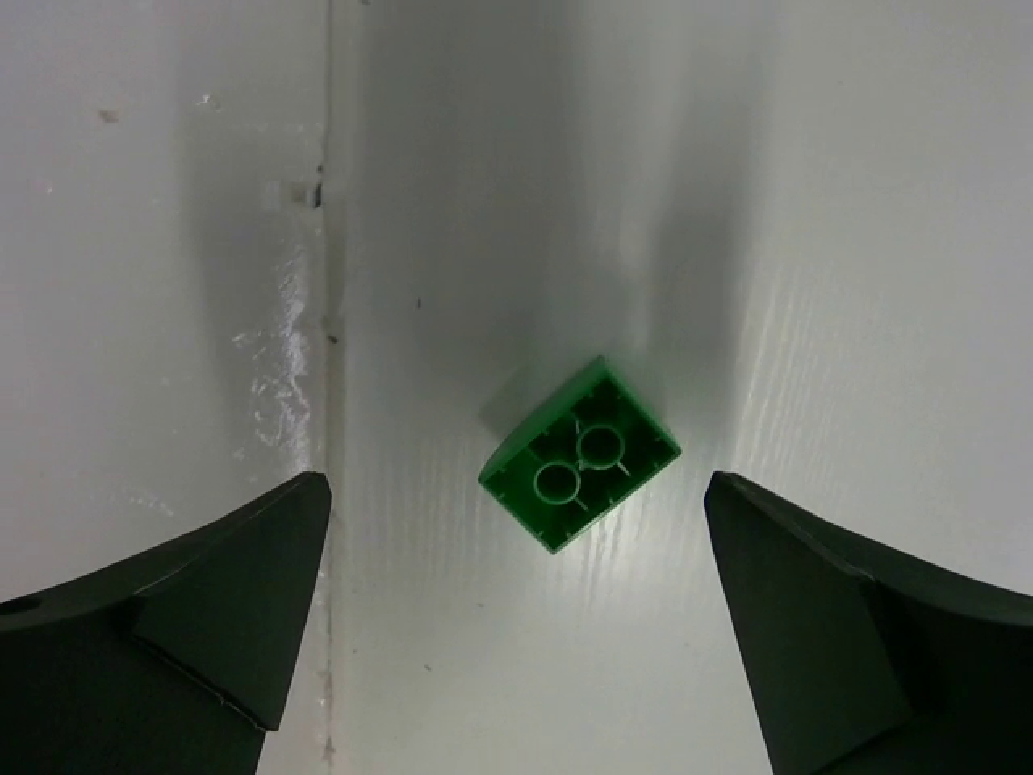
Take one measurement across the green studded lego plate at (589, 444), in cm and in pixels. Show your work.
Real size ≈ 4.6 cm
Opposite edges: (513, 513), (640, 403)
Size in pixels = √((640 − 513)² + (513 − 403)²) = 168 px
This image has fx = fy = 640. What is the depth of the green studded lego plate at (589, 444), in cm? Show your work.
Distance from the camera = focal length × real size / size in pixels = 640 × 4.6 / 168 = 17.5 cm
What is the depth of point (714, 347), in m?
0.184
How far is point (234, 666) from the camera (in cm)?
9.8
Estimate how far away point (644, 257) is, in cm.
17.7
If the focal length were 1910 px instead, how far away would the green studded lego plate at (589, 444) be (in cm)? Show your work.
Distance from the camera = focal length × real size / size in pixels = 1910 × 4.6 / 168 = 52.3 cm
